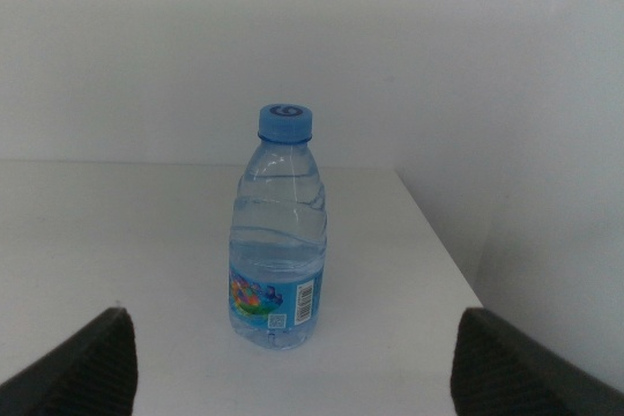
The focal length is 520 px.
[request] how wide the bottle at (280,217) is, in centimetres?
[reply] About 6.1cm.
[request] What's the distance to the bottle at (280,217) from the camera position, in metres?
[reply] Close to 0.323m.
